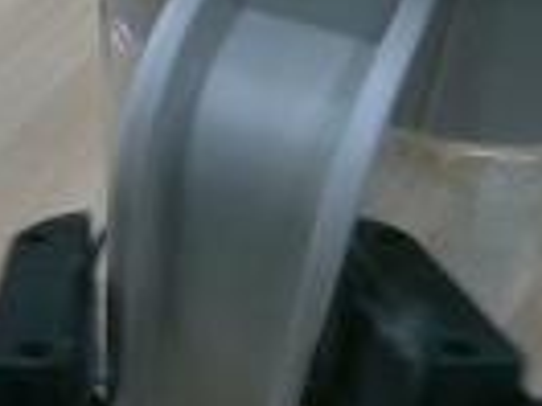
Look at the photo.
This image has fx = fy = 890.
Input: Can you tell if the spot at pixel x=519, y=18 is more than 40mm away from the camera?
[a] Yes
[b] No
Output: a
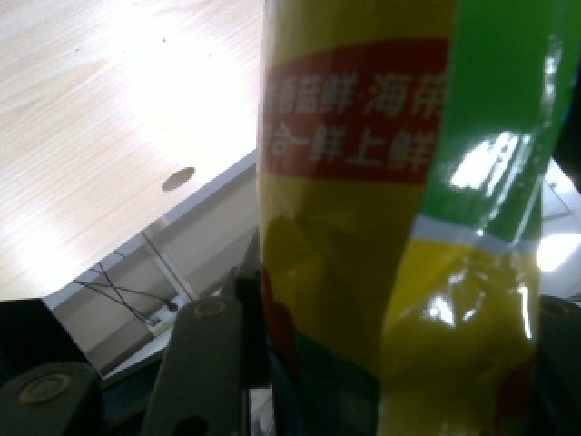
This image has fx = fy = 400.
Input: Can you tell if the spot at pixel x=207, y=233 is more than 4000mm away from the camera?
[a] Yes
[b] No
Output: b
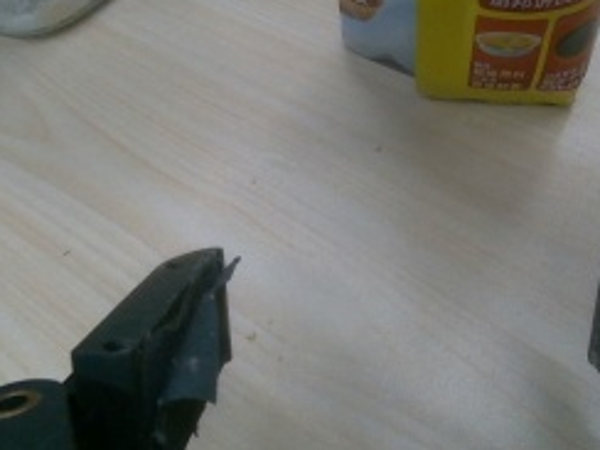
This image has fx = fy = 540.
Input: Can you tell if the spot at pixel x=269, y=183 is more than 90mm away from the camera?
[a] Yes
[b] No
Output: a
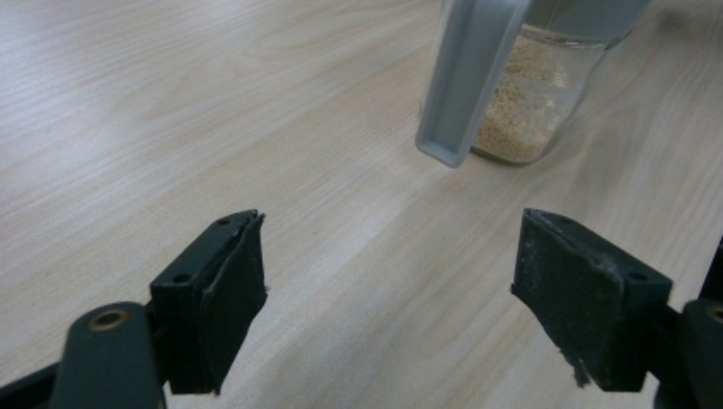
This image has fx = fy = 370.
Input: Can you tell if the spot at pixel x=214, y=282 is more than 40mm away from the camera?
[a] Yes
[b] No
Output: a
